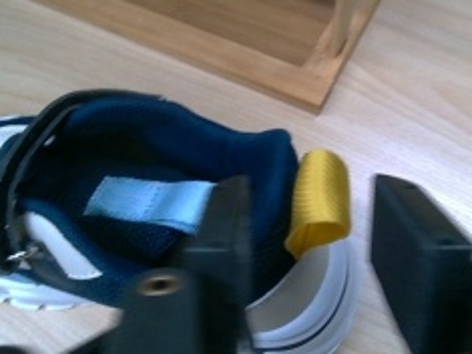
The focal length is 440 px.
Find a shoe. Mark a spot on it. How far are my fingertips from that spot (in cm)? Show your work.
Where the fingertips would meet: at (309, 204), depth ≈ 11.2 cm
Shoe: at (5, 188), depth ≈ 13.2 cm
Ahead = object depth − fingertip depth = 13.2 − 11.2 = 2.0 cm
Right of the fingertips ≈ -9.1 cm
Down from the fingertips ≈ -0.4 cm
Distance = √(ahead² + right² + down²) = √(2.0² + (-9.1)² + (-0.4)²) = 9.3 cm
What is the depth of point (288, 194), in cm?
11.5
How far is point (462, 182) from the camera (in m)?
0.236
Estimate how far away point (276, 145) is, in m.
0.127
